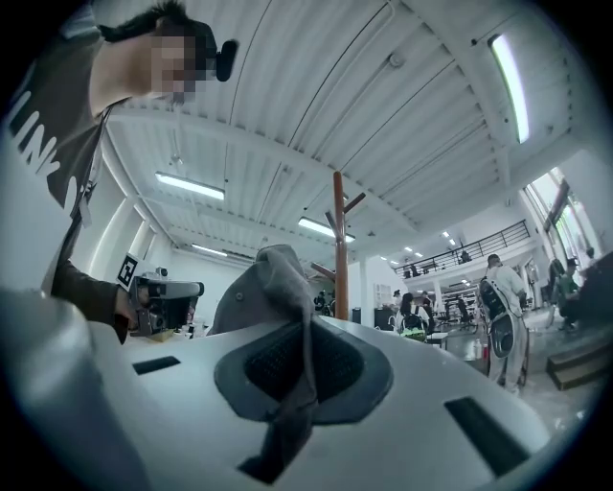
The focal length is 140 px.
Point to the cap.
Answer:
[273, 289]

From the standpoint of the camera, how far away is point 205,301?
175.33 inches

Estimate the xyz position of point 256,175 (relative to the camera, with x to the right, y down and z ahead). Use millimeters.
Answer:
(-744, -996, 1940)

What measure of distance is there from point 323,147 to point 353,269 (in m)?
3.610

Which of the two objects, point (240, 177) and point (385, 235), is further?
point (385, 235)

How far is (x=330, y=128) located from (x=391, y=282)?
517.2cm

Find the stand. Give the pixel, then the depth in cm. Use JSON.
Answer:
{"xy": [340, 241], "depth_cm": 40.6}

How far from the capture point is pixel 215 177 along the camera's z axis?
1.953 metres

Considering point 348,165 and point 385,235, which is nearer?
point 348,165

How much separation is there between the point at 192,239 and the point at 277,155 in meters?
4.119

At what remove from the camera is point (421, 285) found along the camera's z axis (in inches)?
232.07

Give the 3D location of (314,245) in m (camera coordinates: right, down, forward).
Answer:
(0.199, 0.052, 3.791)

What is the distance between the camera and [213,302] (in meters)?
4.557

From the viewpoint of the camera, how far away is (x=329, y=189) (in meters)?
2.087

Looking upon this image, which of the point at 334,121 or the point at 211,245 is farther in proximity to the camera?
the point at 211,245

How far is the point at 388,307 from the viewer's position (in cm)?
288.7

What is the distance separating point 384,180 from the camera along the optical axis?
179.6cm

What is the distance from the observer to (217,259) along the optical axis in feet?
16.488

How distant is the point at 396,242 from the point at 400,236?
6.65 inches
